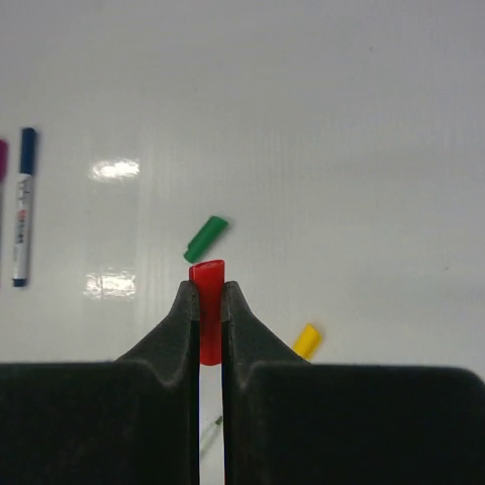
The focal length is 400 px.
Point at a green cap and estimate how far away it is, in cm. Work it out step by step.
Position in the image: (215, 224)
Endpoints: (187, 260), (221, 218)
Size in pixels = √((221 − 187)² + (260 − 218)²) = 54 px
True size ≈ 4.1 cm
Depth = focal length × true size / size in pixels = 400 × 4.1 / 54 = 30.4 cm
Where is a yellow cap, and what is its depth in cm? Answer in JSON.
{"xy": [310, 338], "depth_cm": 27.2}
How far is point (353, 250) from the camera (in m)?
0.277
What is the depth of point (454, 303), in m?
0.258
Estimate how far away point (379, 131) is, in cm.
27.8
